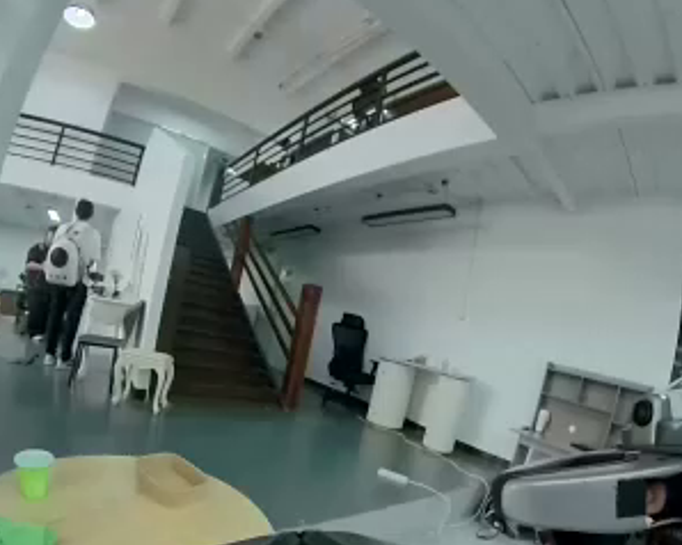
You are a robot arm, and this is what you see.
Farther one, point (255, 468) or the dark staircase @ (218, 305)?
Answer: the dark staircase @ (218, 305)
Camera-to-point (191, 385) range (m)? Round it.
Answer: approximately 2.9 m
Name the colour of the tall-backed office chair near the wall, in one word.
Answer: Black
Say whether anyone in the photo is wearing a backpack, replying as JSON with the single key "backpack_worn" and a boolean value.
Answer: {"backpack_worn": true}
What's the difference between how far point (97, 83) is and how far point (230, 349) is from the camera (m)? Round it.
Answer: approximately 1.7 m
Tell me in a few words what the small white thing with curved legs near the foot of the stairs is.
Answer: A small stool or side table
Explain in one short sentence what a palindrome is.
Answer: A palindrome is a word or phrase that reads the same forwards and backwards.
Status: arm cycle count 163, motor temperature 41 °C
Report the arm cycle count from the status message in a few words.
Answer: 163 cycles
